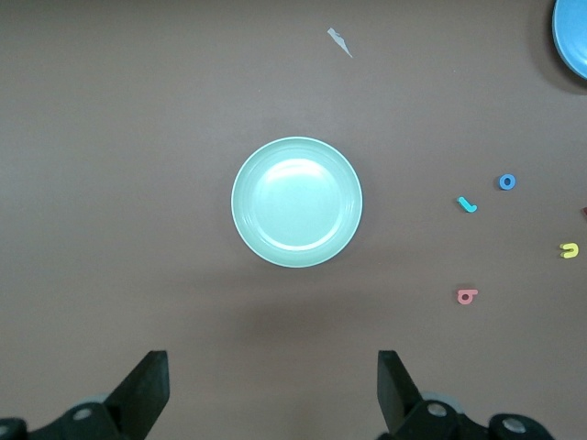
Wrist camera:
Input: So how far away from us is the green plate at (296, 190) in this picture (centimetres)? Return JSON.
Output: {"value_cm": 55.4}
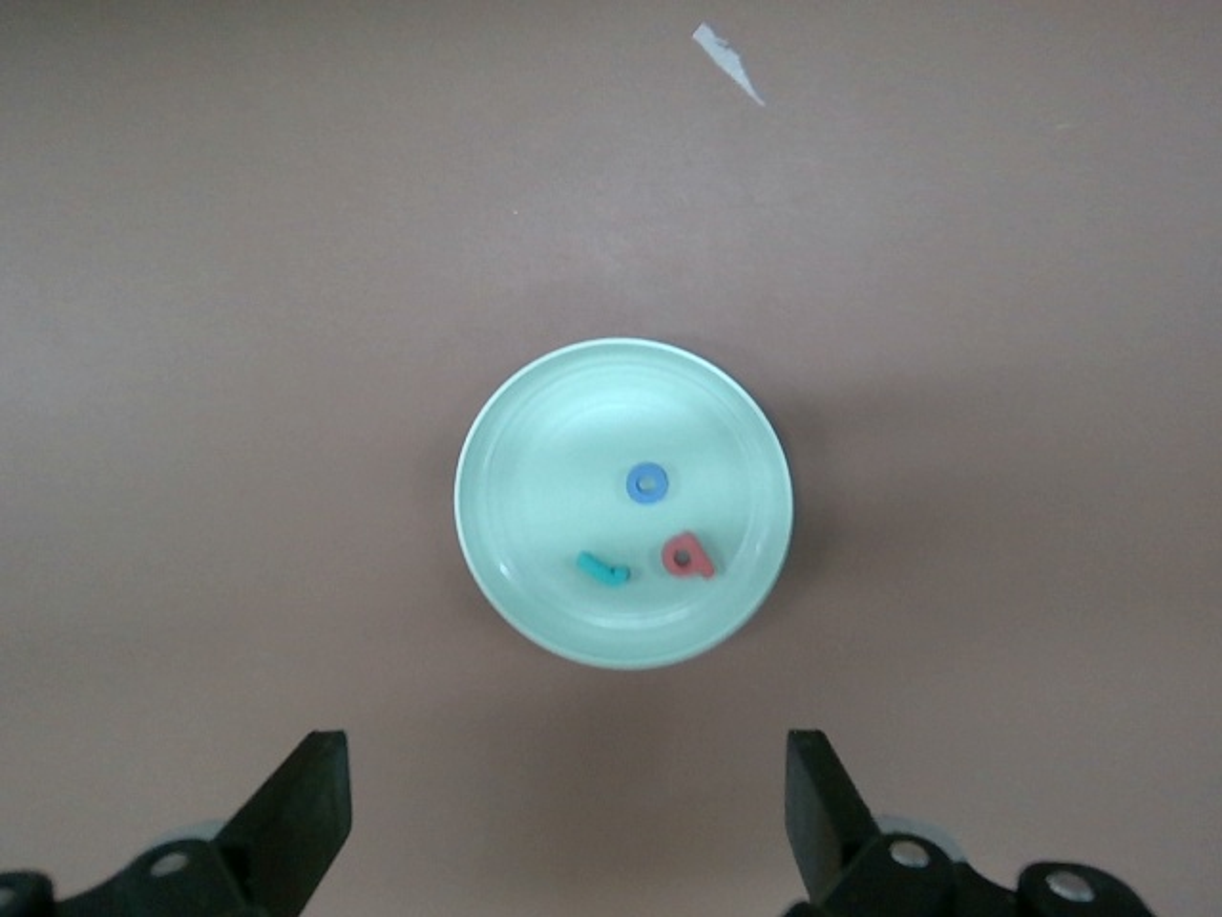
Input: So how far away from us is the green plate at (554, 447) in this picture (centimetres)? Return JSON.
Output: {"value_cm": 44.5}
